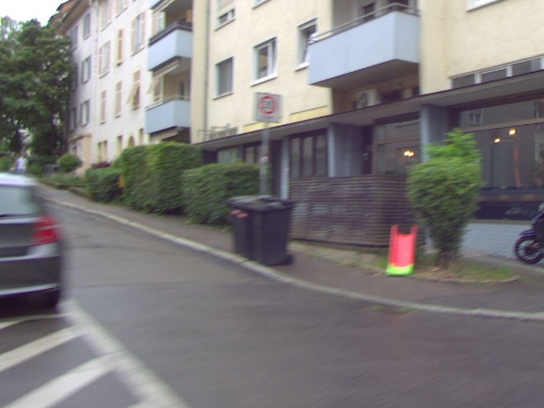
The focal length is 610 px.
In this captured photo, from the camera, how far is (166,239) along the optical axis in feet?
45.9

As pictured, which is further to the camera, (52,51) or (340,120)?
(52,51)

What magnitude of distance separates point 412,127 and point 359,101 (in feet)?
10.1

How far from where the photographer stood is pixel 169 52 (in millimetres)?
25691

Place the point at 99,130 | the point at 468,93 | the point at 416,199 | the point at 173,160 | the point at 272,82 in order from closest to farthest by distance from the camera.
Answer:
1. the point at 416,199
2. the point at 468,93
3. the point at 173,160
4. the point at 272,82
5. the point at 99,130

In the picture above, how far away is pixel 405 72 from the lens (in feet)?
46.8

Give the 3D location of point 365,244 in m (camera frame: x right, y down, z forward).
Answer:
(1.74, 0.71, 11.11)

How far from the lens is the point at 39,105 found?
44559 millimetres

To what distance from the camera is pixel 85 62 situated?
45764 millimetres

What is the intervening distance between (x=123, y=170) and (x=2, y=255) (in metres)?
16.2

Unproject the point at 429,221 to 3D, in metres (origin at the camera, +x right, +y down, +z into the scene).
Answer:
(2.49, 0.27, 9.37)

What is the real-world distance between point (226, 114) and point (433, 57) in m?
11.9

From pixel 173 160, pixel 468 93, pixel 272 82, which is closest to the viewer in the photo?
pixel 468 93

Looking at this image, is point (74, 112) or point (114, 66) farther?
point (74, 112)

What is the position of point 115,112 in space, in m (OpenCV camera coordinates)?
(-9.30, -5.35, 37.88)

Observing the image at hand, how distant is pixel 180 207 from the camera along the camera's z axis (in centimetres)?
1956

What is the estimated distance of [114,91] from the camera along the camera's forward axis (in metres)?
38.0

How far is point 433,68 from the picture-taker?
13094mm

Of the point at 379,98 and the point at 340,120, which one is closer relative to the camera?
the point at 379,98

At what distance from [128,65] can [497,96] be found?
2720 cm

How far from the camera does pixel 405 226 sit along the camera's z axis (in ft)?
38.0

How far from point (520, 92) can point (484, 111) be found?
8.39 ft

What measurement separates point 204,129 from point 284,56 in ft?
21.4
